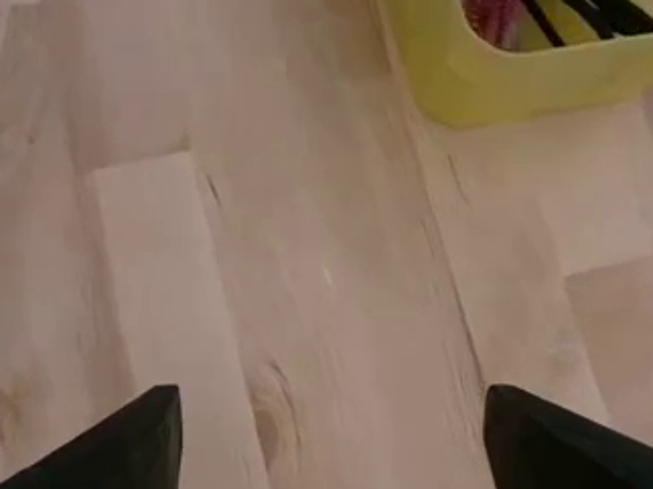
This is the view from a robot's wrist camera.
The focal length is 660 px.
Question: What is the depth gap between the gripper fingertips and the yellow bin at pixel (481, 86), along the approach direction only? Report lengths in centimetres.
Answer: 15.8

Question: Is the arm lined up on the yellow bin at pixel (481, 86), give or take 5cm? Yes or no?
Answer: no

